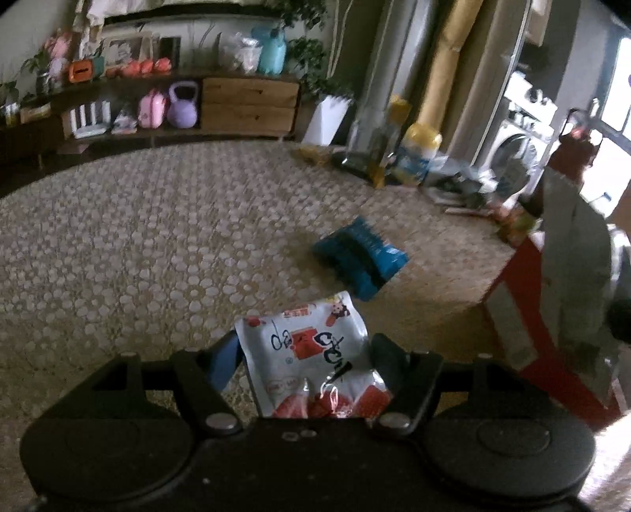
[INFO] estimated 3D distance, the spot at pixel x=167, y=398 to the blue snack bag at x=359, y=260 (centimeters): 22
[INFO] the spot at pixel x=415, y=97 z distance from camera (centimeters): 136
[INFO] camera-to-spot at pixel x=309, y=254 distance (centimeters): 33
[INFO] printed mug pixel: no printed mug visible
